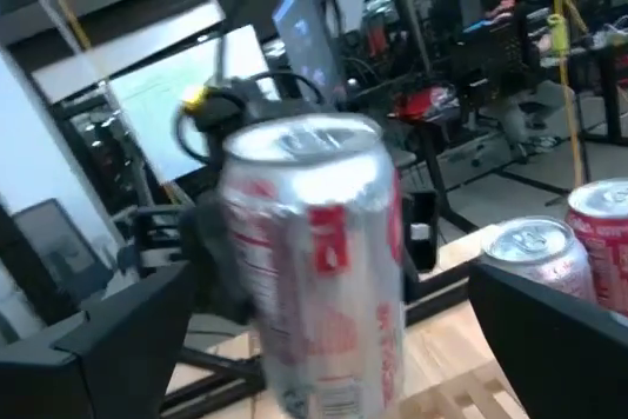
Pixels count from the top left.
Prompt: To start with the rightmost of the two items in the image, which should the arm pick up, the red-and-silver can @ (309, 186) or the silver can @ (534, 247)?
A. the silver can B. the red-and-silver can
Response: A. the silver can

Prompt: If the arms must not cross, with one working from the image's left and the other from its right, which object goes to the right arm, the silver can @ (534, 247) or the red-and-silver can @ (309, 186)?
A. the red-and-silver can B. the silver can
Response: B. the silver can

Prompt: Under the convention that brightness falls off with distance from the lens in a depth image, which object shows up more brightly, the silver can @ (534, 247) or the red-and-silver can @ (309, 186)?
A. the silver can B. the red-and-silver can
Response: B. the red-and-silver can

